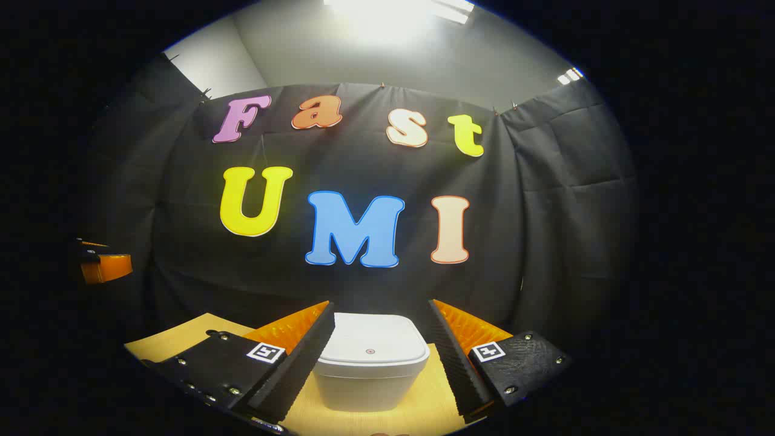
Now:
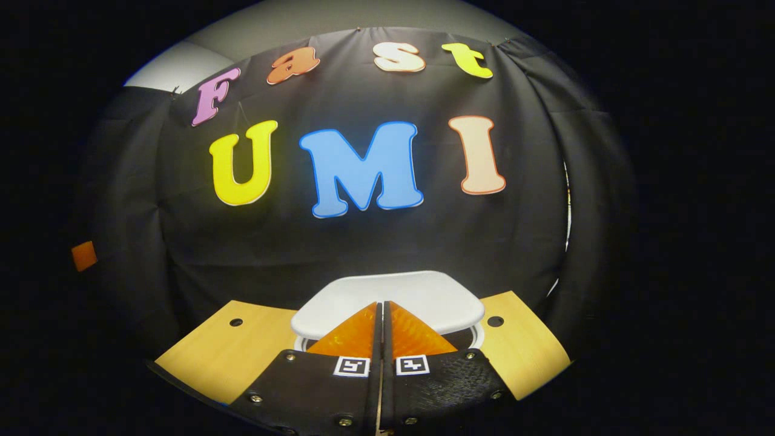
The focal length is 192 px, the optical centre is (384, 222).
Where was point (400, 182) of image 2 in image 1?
[382, 247]
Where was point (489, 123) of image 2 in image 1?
[465, 204]
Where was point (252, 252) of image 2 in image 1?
[241, 277]
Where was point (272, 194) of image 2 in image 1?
[272, 233]
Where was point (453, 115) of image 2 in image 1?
[437, 194]
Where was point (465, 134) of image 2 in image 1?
[442, 213]
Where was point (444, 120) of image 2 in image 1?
[428, 198]
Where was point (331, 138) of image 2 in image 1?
[335, 200]
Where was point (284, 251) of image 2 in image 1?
[272, 284]
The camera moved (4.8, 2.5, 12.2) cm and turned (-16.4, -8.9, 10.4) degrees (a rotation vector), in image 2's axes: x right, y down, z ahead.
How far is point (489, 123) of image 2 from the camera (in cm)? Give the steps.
In image 1: (465, 204)
Lens distortion: too large to triangulate
Depth by eye ≈ 49.2 cm
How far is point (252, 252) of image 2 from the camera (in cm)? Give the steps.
In image 1: (241, 277)
Lens distortion: too large to triangulate
Depth by eye ≈ 50.8 cm
